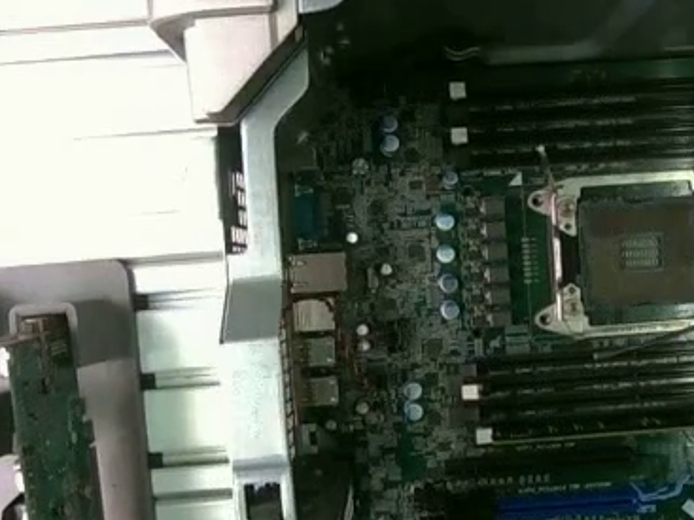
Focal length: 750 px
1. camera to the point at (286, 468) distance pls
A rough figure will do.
about 20 centimetres
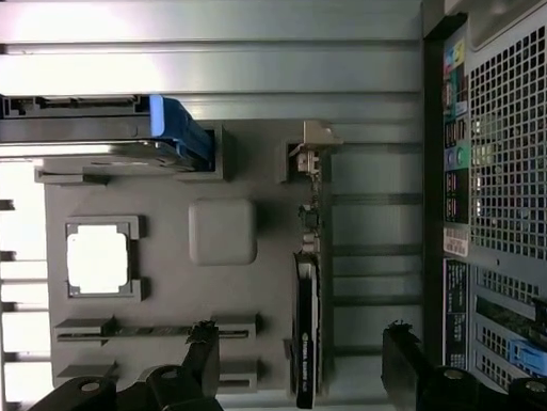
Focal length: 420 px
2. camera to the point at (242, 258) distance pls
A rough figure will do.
about 18 centimetres
